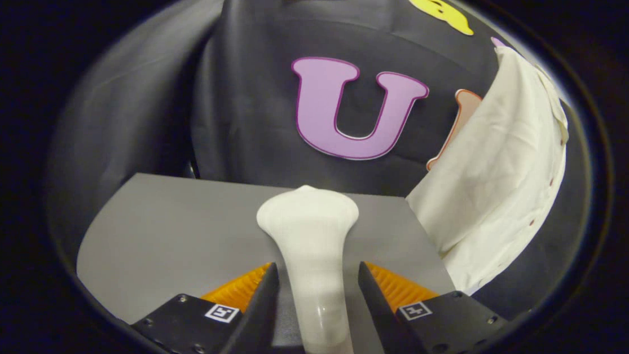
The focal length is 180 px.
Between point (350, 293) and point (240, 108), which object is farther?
point (240, 108)

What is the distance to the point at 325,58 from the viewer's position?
335mm

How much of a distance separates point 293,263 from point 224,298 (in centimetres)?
6.7

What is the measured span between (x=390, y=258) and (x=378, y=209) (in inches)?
3.56

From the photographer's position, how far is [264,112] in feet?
1.413

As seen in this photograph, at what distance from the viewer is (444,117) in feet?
1.237

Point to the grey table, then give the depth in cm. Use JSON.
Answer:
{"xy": [171, 229], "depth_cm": 15.6}

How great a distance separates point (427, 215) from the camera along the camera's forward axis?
220 mm

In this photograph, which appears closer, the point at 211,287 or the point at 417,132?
the point at 211,287

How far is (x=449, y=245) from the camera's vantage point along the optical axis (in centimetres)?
17.1

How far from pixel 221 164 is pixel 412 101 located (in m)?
0.505

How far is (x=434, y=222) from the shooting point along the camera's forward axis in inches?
8.10

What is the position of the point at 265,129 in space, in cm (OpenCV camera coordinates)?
(-12.8, -14.6, 46.3)

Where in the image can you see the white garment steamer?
(312,251)

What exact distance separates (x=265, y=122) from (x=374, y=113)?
0.274m

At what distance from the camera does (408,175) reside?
51.6 cm

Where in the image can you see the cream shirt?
[498, 178]

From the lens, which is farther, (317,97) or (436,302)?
(317,97)

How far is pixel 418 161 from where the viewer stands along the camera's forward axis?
0.478 m

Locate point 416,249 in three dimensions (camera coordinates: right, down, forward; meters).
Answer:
(0.120, 0.097, 0.179)
